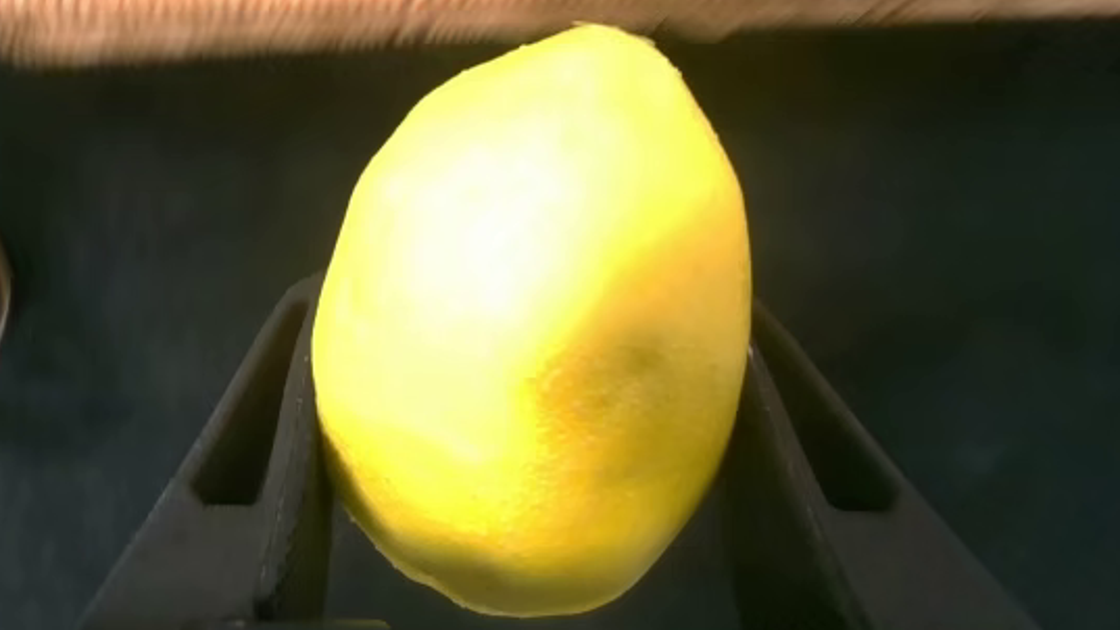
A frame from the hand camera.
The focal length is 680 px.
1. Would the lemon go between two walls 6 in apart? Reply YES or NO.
YES
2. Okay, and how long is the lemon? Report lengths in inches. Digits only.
3.4
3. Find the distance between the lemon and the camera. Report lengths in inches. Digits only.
3.1
